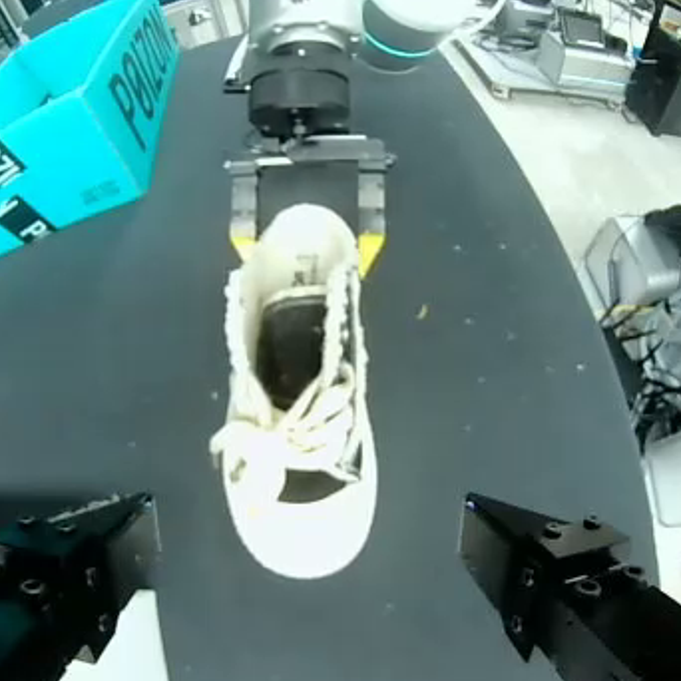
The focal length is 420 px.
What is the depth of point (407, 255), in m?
0.34
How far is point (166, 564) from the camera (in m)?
0.27
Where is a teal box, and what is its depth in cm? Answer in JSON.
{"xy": [52, 146], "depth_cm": 32.5}
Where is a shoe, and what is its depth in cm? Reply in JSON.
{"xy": [291, 449], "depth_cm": 21.5}
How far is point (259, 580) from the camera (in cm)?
26.2
